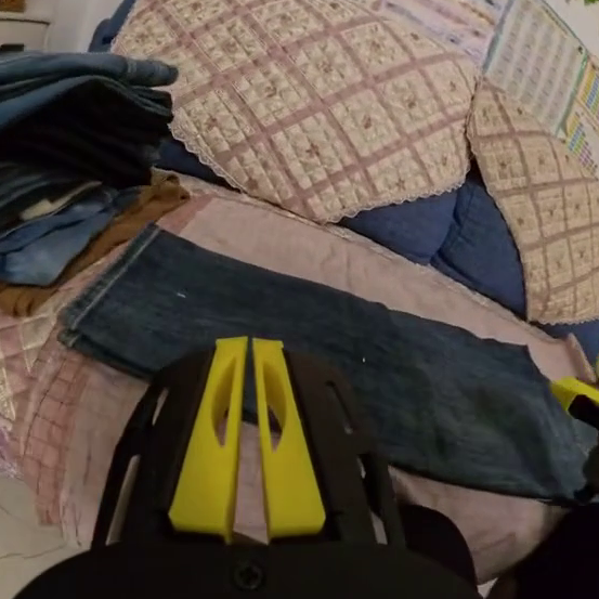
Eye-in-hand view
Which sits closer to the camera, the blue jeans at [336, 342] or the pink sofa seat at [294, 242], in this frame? The blue jeans.
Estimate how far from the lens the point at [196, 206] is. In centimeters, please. 97.8 cm.
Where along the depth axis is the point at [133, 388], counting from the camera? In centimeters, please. 42.2 cm.
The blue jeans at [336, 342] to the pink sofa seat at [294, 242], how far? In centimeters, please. 47.2 cm.
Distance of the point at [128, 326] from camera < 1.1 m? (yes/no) Yes.
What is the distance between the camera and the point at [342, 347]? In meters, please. 0.665 m.
